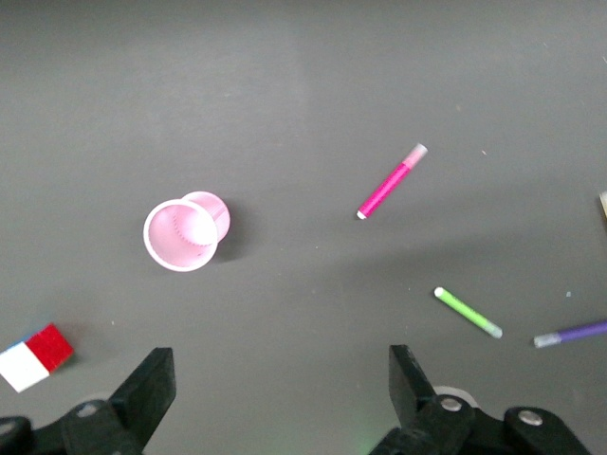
If you widened the canvas to add room next to the pink marker near column 390, row 183 on the side away from the pink cup near column 186, row 233, which edge would you extend, left or right?
[A] right
[B] left
A
If the gripper needs to reach the pink cup near column 186, row 233, does it go right or left from the camera's viewpoint?
[A] left
[B] right
A
